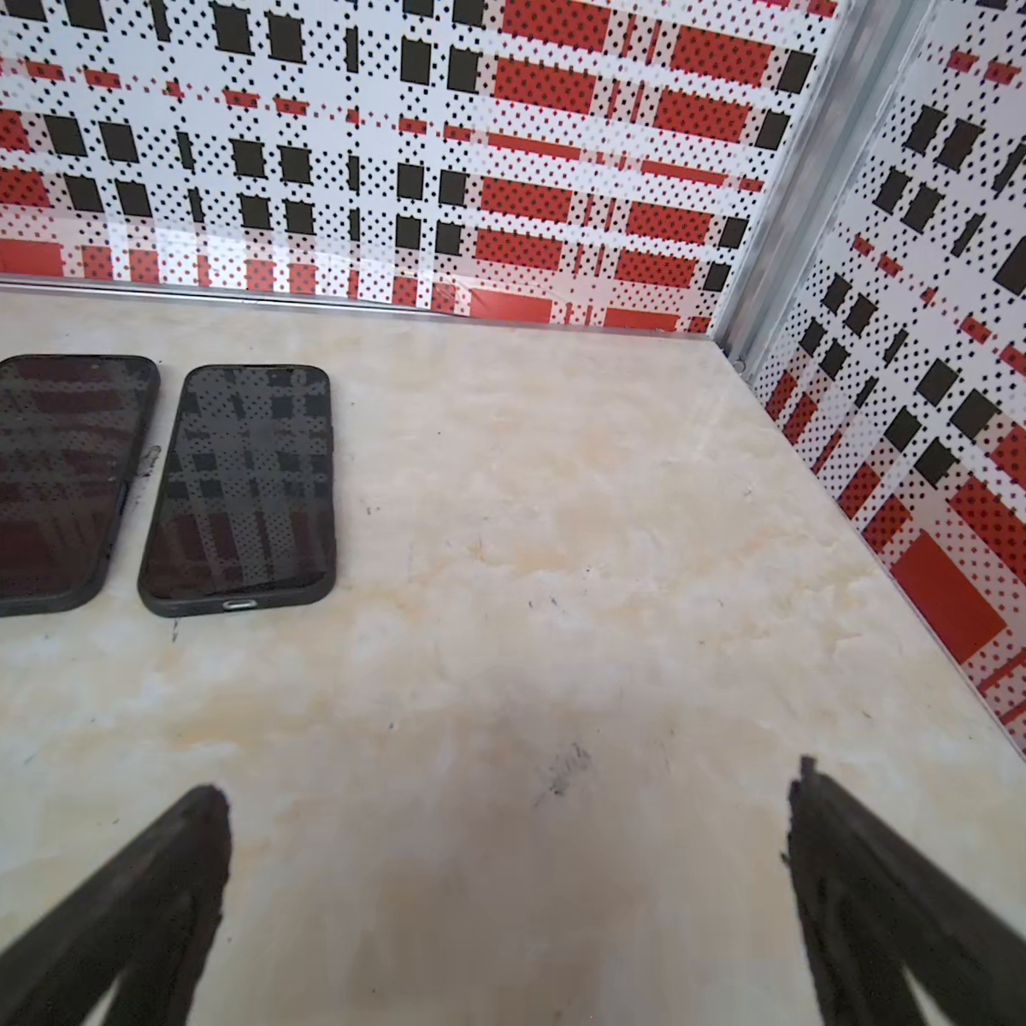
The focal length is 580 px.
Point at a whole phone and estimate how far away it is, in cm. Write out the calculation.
Location: (244, 546)
Edge pixels: (159, 491), (332, 491)
Size in the image = 332 - 159 = 173 px
True size ~ 7.3 cm
Distance = focal length * true size / size in the image = 580 * 7.3 / 173 = 24.5 cm
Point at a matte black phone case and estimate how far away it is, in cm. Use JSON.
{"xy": [295, 596], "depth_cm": 23.1}
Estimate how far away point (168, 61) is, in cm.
35.1
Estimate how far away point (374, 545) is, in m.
0.263
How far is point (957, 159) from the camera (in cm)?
33.4
